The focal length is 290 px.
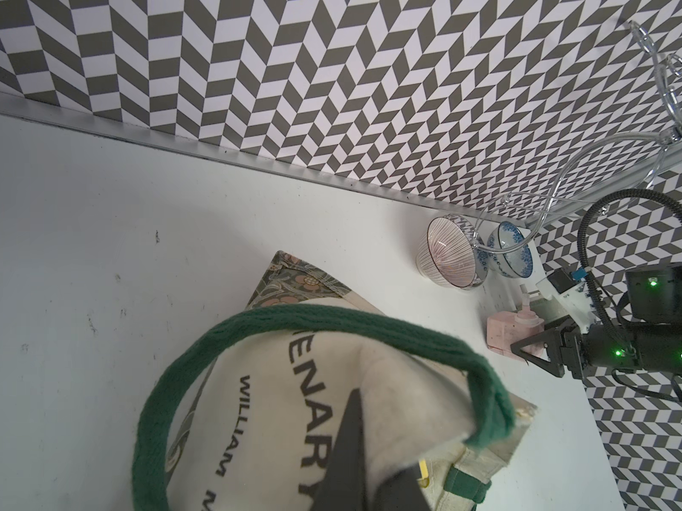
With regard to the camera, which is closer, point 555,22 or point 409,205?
point 555,22

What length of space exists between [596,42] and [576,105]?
0.120m

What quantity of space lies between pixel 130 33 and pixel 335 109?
223 millimetres

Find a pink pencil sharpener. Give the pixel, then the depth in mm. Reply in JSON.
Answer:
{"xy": [504, 336], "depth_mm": 502}

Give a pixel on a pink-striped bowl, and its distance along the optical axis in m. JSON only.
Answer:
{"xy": [446, 252], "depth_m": 0.546}

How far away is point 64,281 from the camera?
0.794ft

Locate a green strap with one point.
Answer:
(172, 385)

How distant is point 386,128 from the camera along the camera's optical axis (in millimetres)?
434

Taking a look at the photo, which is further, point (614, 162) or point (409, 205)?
point (614, 162)

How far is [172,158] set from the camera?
351 mm

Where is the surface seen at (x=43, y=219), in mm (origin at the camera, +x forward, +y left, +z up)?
(250, 274, 31)

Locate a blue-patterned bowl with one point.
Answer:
(515,257)

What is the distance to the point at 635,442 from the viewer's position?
69.7 cm

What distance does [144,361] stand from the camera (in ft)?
0.845

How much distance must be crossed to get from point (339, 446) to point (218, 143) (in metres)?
0.400

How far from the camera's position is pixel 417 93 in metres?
0.391

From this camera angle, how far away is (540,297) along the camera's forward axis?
51.1 cm

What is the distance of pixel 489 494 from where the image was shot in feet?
1.411

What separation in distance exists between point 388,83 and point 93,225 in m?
0.365

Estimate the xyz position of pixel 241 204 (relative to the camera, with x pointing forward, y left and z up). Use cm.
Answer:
(38.7, 13.7, 6.4)

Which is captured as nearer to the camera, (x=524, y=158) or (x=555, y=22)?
(x=555, y=22)
